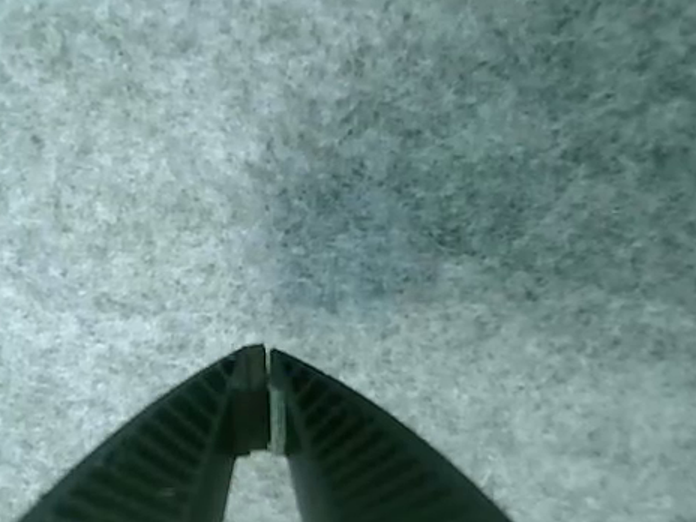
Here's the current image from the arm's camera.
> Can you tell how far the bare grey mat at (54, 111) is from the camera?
about 0.124 meters
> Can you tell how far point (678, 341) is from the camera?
about 0.147 meters
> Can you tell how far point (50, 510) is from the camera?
about 0.086 meters
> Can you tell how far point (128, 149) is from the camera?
about 0.128 meters
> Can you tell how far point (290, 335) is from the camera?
about 0.143 meters
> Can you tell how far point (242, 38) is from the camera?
about 0.121 meters
